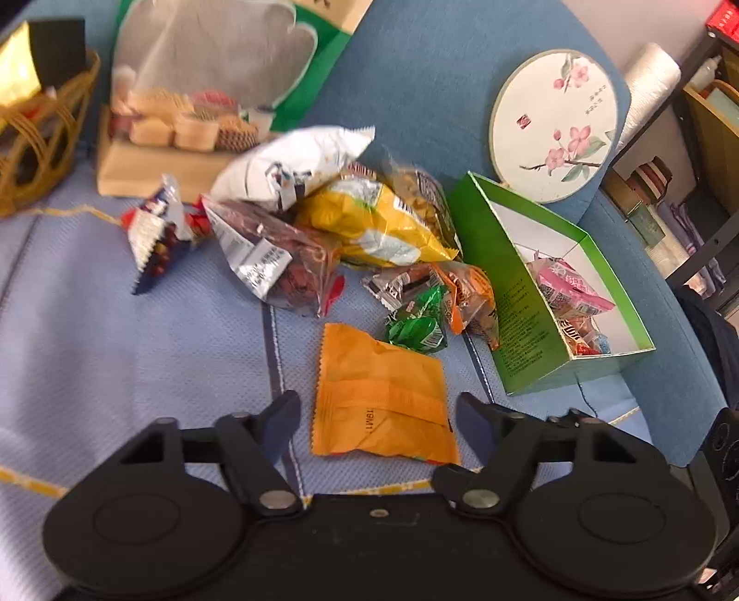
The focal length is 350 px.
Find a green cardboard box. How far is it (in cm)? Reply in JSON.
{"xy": [501, 228], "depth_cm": 27.2}
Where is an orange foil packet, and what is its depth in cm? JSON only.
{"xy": [381, 399], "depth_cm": 16.6}
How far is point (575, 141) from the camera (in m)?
0.326
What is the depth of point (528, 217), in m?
0.393
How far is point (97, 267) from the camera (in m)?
0.135
